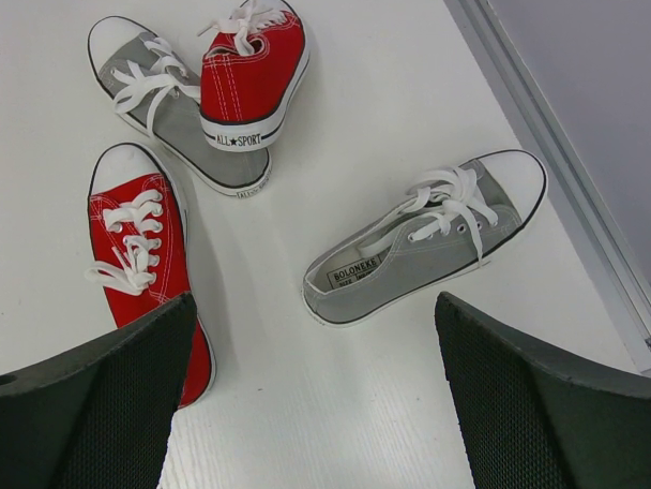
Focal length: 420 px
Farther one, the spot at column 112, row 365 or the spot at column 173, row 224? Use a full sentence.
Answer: Comparing the spot at column 173, row 224 and the spot at column 112, row 365, the more distant object is the spot at column 173, row 224.
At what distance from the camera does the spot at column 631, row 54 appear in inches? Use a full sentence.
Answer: From the viewpoint of this photo, the spot at column 631, row 54 is 15.1 inches away.
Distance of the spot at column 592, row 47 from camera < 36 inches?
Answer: yes
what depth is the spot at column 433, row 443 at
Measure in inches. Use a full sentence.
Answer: Along the camera's viewing axis, the spot at column 433, row 443 is 13.6 inches out.
